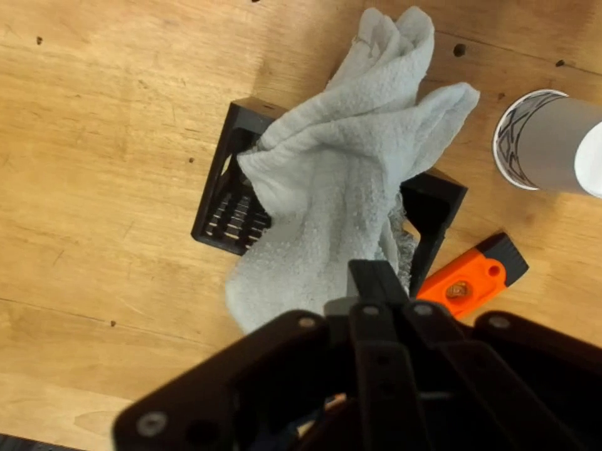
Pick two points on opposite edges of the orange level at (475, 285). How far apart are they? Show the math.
True size ≈ 4.5 cm
Opposite edges: (456, 258), (486, 301)
Apparent size = sqrt((486 - 456)^2 + (301 - 258)^2) = 52 px
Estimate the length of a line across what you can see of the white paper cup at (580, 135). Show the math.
True size ≈ 5.7 cm
Opposite edges: (564, 191), (590, 104)
Apparent size = sqrt((590 - 564)^2 + (191 - 104)^2) = 91 px
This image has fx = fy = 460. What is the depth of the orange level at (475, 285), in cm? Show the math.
Depth = focal length * true size / apparent size = 460 * 4.5 / 52 = 39.8 cm
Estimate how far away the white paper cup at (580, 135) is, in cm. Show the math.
Depth = focal length * true size / apparent size = 460 * 5.7 / 91 = 28.8 cm
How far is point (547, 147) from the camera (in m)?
0.31
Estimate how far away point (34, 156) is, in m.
0.38
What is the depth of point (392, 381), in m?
0.09
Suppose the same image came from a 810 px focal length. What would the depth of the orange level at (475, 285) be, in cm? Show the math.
Depth = focal length * true size / apparent size = 810 * 4.5 / 52 = 70.1 cm
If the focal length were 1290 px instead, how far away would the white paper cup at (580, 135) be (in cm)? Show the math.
Depth = focal length * true size / apparent size = 1290 * 5.7 / 91 = 80.8 cm
